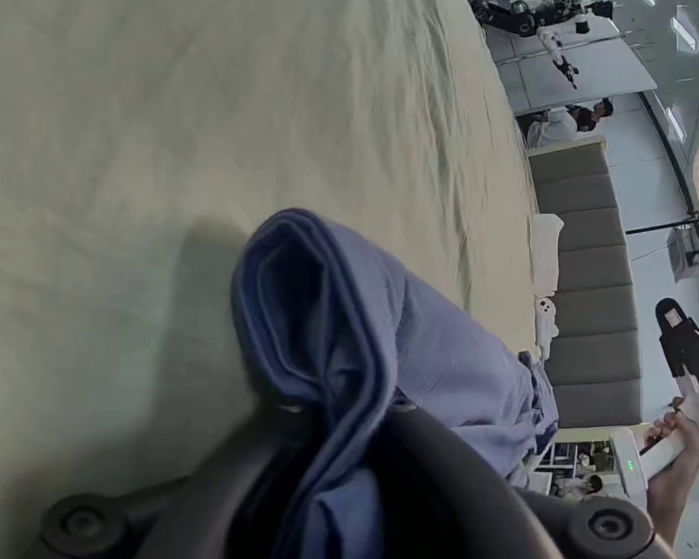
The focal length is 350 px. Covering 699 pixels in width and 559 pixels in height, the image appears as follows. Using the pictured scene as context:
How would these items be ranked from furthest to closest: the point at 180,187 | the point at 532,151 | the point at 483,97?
the point at 532,151, the point at 483,97, the point at 180,187

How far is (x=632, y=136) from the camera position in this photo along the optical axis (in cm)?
572.2

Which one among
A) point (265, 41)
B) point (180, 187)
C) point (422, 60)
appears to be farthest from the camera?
point (422, 60)

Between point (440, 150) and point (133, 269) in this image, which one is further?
point (440, 150)

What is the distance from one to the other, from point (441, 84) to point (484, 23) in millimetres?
2686

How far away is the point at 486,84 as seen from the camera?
686mm

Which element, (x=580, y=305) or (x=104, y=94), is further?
(x=580, y=305)

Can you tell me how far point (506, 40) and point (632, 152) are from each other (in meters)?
4.98

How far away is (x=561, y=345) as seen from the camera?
1048mm

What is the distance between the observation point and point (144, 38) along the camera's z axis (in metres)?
0.07

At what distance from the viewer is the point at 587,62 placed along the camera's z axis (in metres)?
2.37

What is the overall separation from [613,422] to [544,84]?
2956 millimetres

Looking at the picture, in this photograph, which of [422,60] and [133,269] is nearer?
[133,269]

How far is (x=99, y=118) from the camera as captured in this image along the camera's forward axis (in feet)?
0.21

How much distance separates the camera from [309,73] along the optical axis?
0.455ft

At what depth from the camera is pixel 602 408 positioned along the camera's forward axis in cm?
90.2

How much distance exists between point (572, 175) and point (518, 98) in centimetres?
201.9

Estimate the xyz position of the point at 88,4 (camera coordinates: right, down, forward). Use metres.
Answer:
(-0.070, -0.069, 0.055)

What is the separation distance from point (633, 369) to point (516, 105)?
263.3cm

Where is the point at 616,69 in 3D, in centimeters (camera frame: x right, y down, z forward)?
(242.1, -177.8, 215.8)

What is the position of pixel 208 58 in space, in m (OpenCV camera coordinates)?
(-0.046, -0.070, 0.092)

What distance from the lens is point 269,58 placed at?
11.7 cm

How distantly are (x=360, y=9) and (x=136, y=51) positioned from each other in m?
0.18
